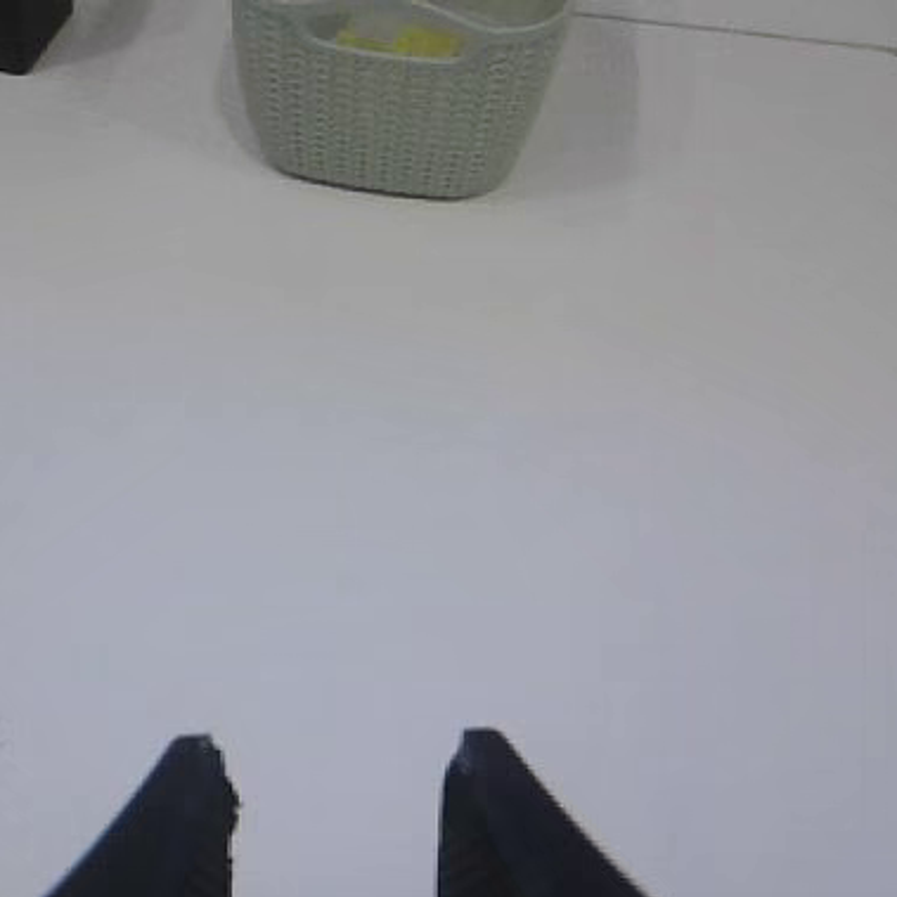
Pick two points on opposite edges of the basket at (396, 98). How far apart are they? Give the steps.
Real size ≈ 13.6 cm
Edge pixels: (244, 100), (543, 100)
Size in the image = 543 - 244 = 299 px
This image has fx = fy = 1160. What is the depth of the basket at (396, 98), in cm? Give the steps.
Distance from the camera = focal length * real size / size in the image = 1160 * 13.6 / 299 = 52.8 cm
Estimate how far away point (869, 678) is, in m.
0.39
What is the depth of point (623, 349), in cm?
49.1
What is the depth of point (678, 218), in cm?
55.1
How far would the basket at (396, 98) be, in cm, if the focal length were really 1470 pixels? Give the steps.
Distance from the camera = focal length * real size / size in the image = 1470 * 13.6 / 299 = 66.9 cm
